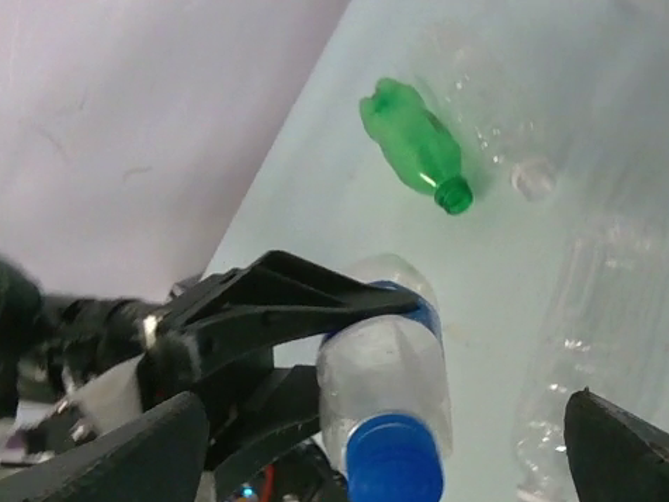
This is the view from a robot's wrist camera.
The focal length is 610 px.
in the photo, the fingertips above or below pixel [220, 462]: Above.
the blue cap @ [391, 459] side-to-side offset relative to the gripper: 0.2cm to the right.
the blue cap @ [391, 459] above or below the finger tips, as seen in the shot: Below.
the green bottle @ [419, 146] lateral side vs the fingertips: Right.
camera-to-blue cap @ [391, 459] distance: 18.1cm.
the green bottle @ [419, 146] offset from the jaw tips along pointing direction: 38.0cm.
